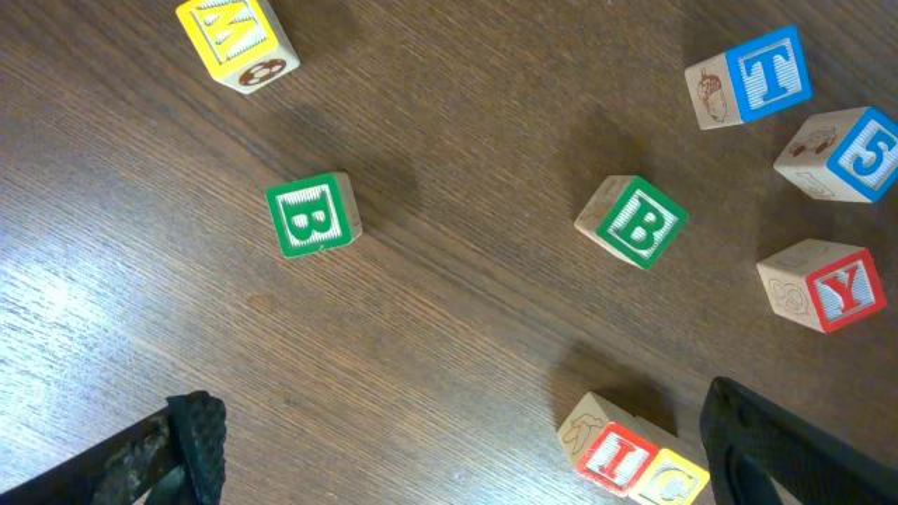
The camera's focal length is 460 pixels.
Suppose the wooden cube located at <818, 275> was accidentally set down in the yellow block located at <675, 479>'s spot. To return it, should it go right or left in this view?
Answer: right
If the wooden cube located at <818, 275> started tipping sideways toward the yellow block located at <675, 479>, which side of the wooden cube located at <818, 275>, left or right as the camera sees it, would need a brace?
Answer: left
